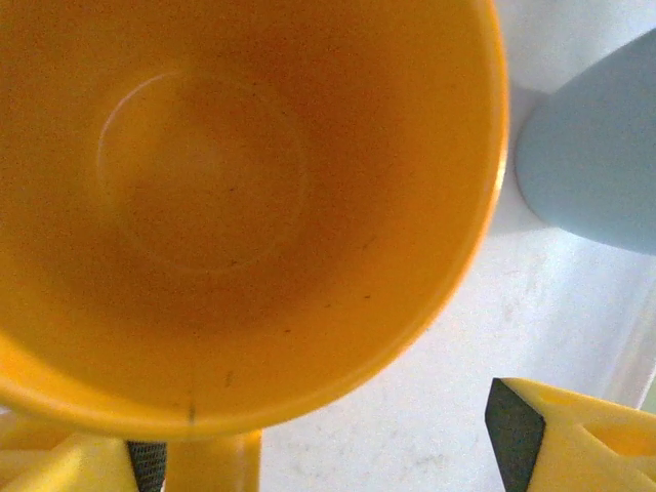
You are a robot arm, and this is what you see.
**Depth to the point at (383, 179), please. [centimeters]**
approximately 8.5 centimeters

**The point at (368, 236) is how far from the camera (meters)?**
approximately 0.081 meters

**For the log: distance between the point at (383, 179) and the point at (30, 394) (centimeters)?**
approximately 6.8 centimeters

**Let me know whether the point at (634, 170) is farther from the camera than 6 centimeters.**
yes

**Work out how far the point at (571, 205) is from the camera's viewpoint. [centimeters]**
approximately 14.8 centimeters

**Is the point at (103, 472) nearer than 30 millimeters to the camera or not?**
no

